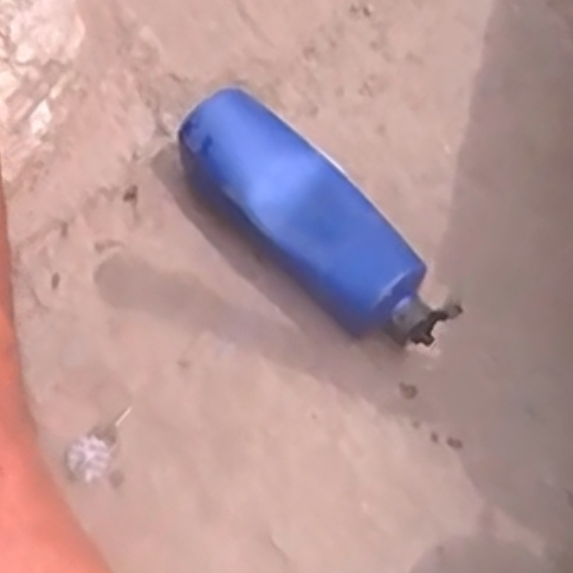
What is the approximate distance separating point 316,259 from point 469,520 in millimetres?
174

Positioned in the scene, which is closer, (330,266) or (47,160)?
(330,266)

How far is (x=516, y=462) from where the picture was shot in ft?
1.947

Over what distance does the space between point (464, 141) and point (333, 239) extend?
0.155m

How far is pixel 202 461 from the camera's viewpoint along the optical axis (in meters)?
0.592

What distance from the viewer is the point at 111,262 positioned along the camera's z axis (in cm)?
65.1

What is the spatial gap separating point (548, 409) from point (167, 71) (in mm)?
350

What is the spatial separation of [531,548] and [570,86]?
35.3 centimetres

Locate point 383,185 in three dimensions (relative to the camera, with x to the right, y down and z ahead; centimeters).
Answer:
(6.7, -7.0, 68.1)

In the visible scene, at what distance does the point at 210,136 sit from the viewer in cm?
62.4

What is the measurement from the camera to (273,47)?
72.5cm

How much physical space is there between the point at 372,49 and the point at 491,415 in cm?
29.4

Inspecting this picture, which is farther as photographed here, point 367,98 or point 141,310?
point 367,98

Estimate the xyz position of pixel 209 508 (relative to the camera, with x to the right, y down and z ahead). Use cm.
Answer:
(-4.4, 12.6, 57.8)

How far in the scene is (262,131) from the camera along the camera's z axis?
0.630 m

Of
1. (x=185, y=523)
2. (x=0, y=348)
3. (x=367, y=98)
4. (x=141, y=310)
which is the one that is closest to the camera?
(x=0, y=348)

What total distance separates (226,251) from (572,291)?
0.747 feet

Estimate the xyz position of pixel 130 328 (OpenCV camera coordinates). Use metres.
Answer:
(-0.098, 0.026, 0.631)

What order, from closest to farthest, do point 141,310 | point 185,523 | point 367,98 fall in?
point 185,523, point 141,310, point 367,98

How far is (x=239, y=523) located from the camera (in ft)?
1.886

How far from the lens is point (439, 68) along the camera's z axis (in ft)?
2.378

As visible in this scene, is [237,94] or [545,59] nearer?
[237,94]

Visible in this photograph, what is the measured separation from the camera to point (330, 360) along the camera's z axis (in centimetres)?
62.0
